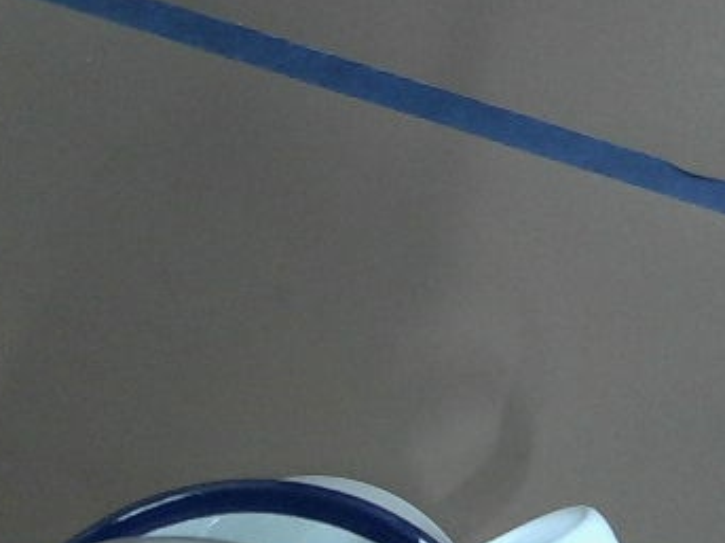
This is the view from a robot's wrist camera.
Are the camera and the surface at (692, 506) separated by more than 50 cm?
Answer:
Nope
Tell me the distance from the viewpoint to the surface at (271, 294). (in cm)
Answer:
It's roughly 28 cm from the lens.
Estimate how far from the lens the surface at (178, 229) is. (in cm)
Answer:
About 29 cm.
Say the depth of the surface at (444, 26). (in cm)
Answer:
Looks like 29 cm.
